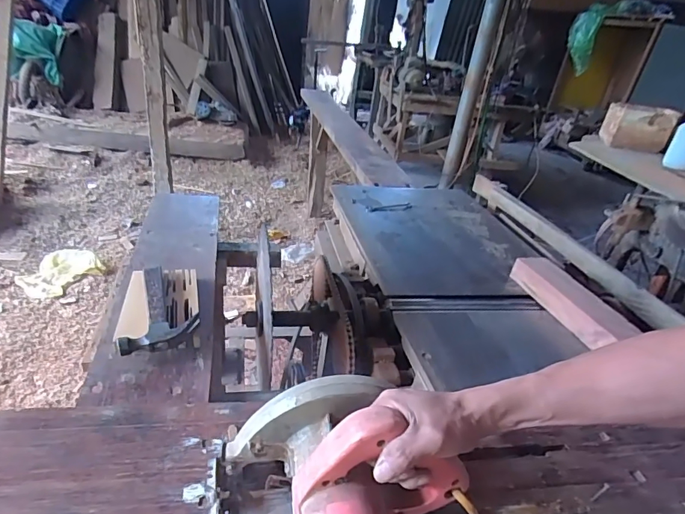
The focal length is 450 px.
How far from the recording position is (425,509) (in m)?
0.45

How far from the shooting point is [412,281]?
107.7cm

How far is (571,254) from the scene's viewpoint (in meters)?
1.32

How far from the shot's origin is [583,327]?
3.156 feet

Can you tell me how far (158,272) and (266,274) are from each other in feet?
0.70

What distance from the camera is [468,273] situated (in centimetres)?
116.5

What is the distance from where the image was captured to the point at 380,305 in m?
1.02

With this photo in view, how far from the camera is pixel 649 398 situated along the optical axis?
40.0 cm

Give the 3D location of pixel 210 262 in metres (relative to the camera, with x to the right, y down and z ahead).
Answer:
(-0.299, 0.015, 0.996)

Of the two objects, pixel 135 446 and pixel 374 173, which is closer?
pixel 135 446

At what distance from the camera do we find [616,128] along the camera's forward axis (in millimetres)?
1675

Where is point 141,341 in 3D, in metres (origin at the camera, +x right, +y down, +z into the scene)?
(-0.314, 0.132, 0.669)

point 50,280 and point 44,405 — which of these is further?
point 50,280

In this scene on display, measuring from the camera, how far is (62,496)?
17.52 inches

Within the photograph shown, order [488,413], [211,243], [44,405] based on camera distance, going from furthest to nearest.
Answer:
[44,405] → [211,243] → [488,413]

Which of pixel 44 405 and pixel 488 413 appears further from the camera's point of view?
pixel 44 405

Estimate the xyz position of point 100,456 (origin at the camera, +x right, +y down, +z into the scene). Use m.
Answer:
(-0.288, 0.236, 0.493)

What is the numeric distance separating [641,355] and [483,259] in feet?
2.77

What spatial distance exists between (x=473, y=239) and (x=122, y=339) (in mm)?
1004

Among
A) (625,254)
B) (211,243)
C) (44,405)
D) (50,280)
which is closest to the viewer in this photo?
(211,243)

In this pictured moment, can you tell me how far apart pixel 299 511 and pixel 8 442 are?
0.37 metres

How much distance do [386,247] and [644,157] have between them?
38.61 inches

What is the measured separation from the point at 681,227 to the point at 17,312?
2.58m
